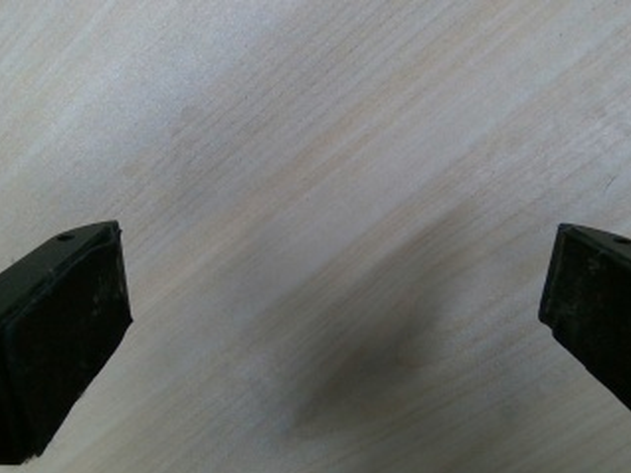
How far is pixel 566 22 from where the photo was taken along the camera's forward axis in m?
0.112

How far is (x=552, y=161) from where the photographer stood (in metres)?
0.117

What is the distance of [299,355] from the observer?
129 mm

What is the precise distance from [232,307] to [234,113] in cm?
5.7

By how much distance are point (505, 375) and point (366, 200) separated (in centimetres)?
6.4

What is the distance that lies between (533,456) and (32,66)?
185 millimetres

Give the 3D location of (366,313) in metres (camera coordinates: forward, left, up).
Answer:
(0.126, -0.015, -0.023)

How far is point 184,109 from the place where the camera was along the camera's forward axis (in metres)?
0.121

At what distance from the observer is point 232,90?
11.9 cm

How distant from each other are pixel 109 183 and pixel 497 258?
0.114m

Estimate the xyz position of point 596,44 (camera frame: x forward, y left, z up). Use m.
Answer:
(0.112, -0.072, 0.050)

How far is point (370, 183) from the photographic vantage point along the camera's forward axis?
0.120 m

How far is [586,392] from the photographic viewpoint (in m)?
0.124

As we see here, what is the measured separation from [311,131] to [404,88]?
2.8cm

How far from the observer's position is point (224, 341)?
0.428 ft

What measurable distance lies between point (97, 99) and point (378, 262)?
9.4cm

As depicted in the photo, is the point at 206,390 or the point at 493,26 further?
the point at 206,390

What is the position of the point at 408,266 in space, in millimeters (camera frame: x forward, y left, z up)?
(123, -26, -8)

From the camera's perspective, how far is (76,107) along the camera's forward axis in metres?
0.123
